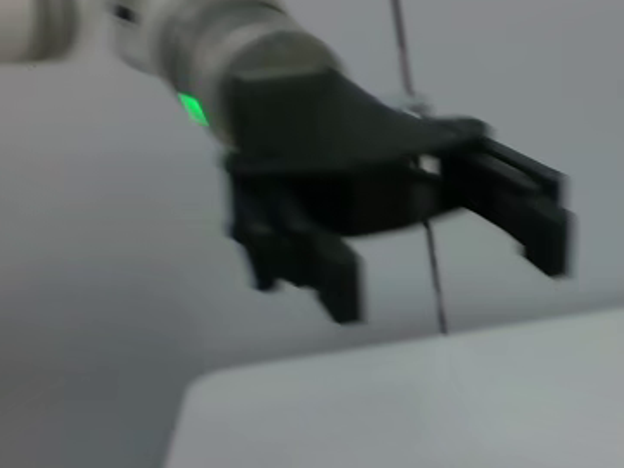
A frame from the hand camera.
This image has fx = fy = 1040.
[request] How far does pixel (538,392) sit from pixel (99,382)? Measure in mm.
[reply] Estimated: 350 mm.
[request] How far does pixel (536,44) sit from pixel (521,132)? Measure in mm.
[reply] Estimated: 65 mm.
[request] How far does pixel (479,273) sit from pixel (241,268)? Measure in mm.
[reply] Estimated: 182 mm.
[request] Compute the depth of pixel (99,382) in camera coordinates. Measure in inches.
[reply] I'd say 32.8 in.
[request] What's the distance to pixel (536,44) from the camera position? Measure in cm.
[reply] That's 73.6 cm.
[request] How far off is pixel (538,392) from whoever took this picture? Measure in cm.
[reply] I'd say 67.5 cm.
